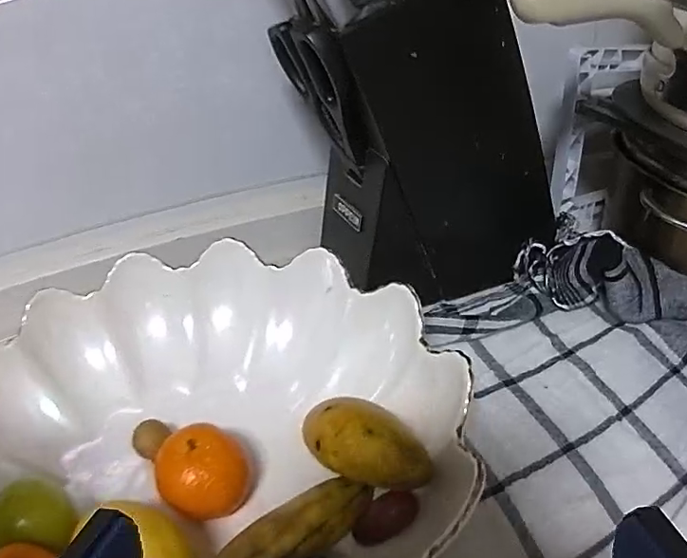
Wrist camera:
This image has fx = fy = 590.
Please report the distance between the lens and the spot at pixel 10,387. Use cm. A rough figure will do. 30 cm
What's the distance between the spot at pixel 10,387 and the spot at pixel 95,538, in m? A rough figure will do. 0.26 m
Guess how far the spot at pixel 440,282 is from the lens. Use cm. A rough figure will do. 40 cm
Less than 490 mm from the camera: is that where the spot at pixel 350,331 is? yes
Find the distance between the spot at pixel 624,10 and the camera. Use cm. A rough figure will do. 28 cm
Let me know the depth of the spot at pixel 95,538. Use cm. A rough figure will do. 9 cm
